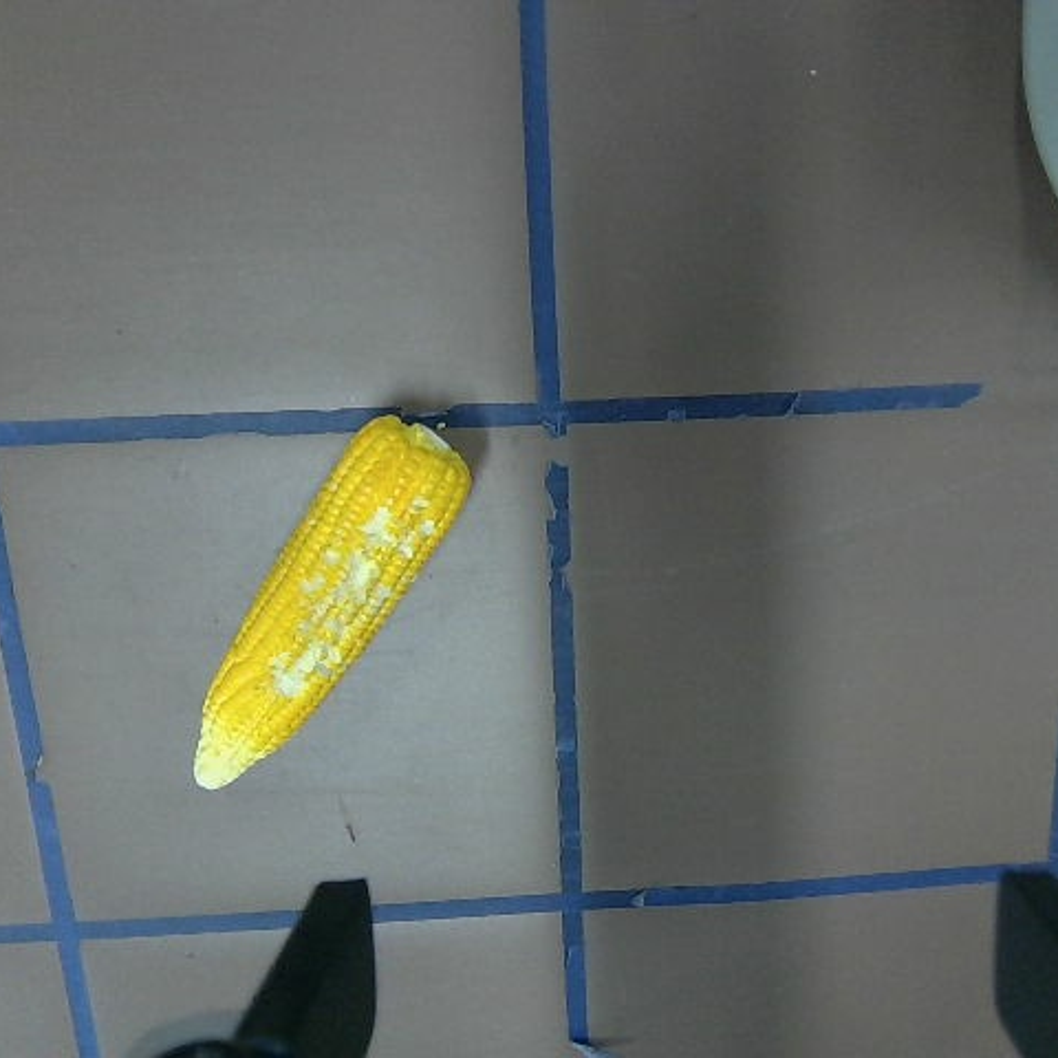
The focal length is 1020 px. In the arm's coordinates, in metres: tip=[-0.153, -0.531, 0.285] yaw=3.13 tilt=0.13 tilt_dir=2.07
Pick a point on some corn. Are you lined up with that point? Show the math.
Corn: pixel (393, 497)
Going straight down, the gripper lands at: (586, 517)
Error right in the image ≈ -0.076 m
Error up in the image ≈ 0.020 m
Image right, in the arm's axes = (cos(yaw), sin(yaw)) = (cos(3.13), sin(3.13)) = (-1.000, 0.012)
Image up, in the arm's axes = (-sin(yaw), cos(yaw)) = (-0.012, -1.000)
Move = error right · image right + error up · image up = -0.076 · (-1.000, 0.012) + 0.020 · (-0.012, -1.000) = (0.076, -0.021) m
Target = tip + move = (-0.153, -0.531) + (0.076, -0.021) = (-0.077, -0.552) m
Length of the move = √(0.076² + (-0.021)²) = 0.079 m
Lined up (within 0.02 m)? 0.079 ≥ 0.02, so no
